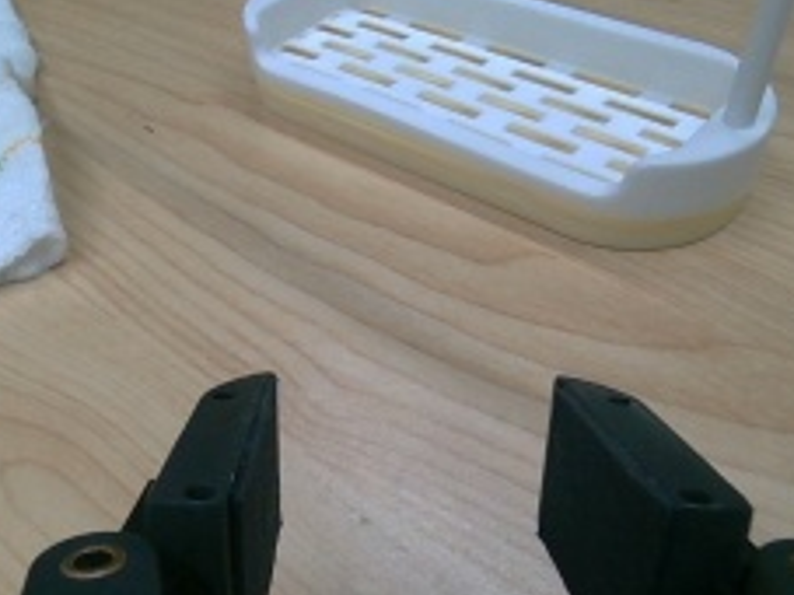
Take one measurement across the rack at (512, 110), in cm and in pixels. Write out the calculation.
True size ≈ 13.5 cm
Opposite edges: (299, 120), (774, 120)
Size in the image = 774 - 299 = 475 px
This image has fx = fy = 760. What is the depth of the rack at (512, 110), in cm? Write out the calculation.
Depth = focal length · true size / size in the image = 760 · 13.5 / 475 = 21.6 cm
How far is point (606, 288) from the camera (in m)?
0.188
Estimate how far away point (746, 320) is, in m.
0.178
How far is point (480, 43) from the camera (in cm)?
24.5
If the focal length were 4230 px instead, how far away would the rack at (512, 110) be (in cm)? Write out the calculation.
Depth = focal length · true size / size in the image = 4230 · 13.5 / 475 = 120.2 cm
